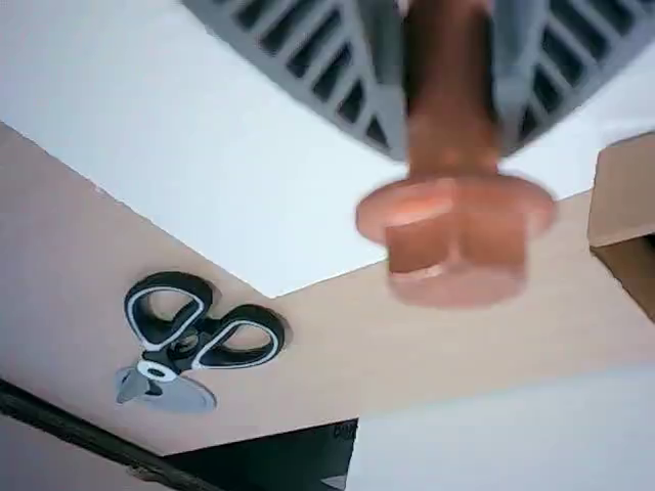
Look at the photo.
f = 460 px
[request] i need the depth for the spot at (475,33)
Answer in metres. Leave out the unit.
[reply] 0.084
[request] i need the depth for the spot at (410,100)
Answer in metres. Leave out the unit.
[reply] 0.086
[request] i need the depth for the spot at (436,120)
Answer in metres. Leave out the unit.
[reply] 0.083
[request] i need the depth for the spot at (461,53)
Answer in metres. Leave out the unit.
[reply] 0.084
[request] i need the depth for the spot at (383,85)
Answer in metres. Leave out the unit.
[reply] 0.074
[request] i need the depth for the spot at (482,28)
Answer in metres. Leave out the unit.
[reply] 0.085
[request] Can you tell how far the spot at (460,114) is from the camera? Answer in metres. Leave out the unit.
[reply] 0.082
